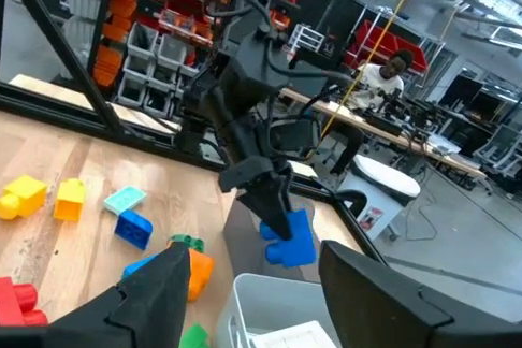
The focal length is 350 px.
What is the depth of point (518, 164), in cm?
469.7
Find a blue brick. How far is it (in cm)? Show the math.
Position in the image: (133, 227)
Endpoints: (118, 219), (150, 238)
Span in pixels = √((150 − 118)² + (238 − 219)²) = 37 px
Physical span ≈ 4.7 cm
Distance from the camera = focal length × physical span ÷ span in pixels = 350 × 4.7 ÷ 37 = 44.5 cm
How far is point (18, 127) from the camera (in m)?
0.560
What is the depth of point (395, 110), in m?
2.779
